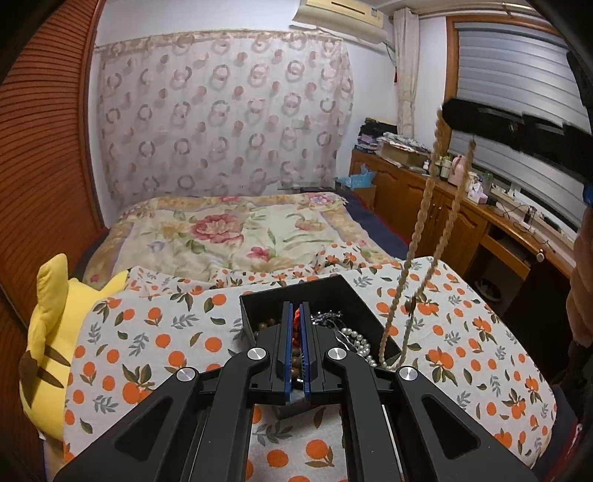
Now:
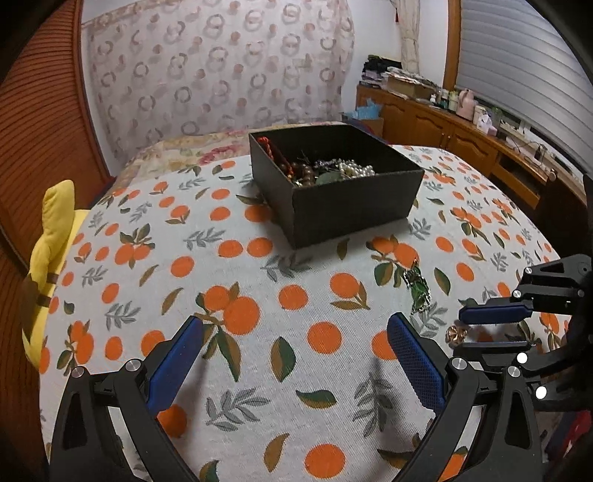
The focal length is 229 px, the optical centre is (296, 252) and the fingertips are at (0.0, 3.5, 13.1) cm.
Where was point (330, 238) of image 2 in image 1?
[309, 409]
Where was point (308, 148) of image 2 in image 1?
[297, 304]
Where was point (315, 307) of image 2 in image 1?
[293, 466]
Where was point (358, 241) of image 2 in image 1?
[332, 410]
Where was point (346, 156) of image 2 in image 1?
[335, 307]
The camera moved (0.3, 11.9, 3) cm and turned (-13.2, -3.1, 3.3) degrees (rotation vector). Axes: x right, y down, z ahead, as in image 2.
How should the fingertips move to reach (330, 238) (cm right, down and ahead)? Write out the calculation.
In image 1: (309, 409)
Lens distortion: too large to triangulate
Depth ≈ 18.6 cm
Right of the camera = (x - centre x) × depth / focal length = (330 - 296) × 18.6 / 229 = 2.8 cm
Down from the camera = (y - centre y) × depth / focal length = (238 - 252) × 18.6 / 229 = -1.1 cm
Offset = (right, down, depth) - fingertips = (2.8, -1.1, 18.6) - (0.0, 3.5, 13.1) = (2.8, -4.6, 5.5) cm
Between the fingers? no
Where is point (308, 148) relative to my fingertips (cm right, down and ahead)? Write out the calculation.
In image 1: (297, 304)
Lens distortion: too large to triangulate
Depth ≈ 24.6 cm
Right of the camera ≈ 1.4 cm
Down from the camera ≈ -12.1 cm
Offset = (right, down, depth) - fingertips = (1.4, -12.1, 24.6) - (0.0, 3.5, 13.1) = (1.4, -15.6, 11.5) cm
Between the fingers? no
